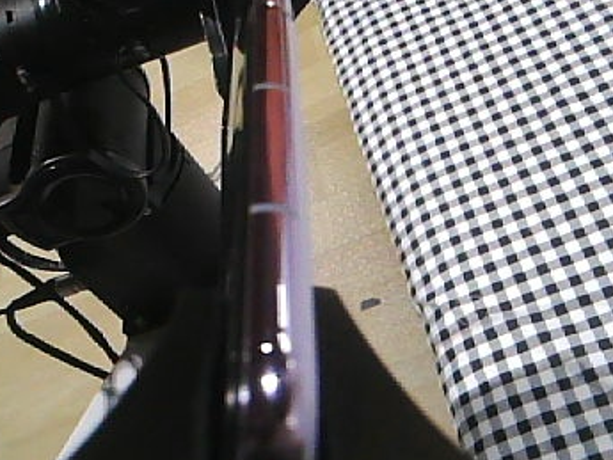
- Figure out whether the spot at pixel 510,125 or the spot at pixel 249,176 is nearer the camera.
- the spot at pixel 249,176
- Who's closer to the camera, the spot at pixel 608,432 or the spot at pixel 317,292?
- the spot at pixel 317,292
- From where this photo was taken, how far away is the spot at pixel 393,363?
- 137.4 centimeters
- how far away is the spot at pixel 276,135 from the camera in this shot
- 12.4 centimeters
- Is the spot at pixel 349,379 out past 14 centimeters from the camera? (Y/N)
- N
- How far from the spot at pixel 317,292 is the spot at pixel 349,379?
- 2.1 centimeters
